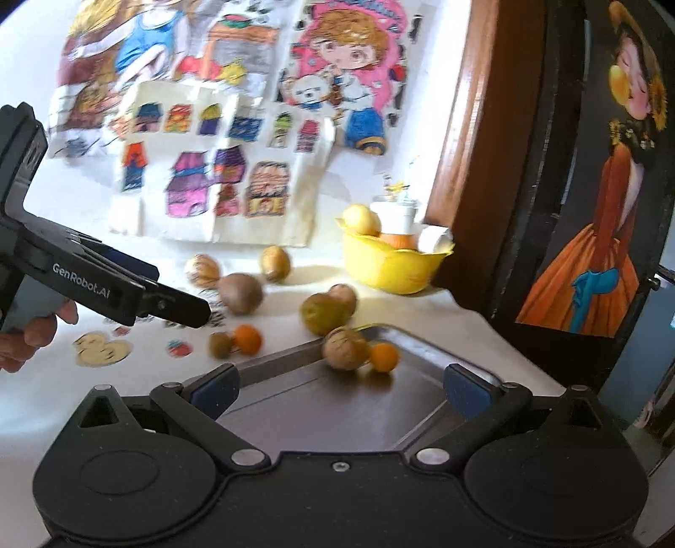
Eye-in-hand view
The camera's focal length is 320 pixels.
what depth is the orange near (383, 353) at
32.5 centimetres.
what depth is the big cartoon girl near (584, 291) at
75.7 centimetres.
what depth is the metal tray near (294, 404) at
26.9 centimetres.
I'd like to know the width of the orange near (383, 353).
3.2 centimetres.
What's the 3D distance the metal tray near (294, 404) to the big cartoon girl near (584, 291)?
93.5 centimetres.
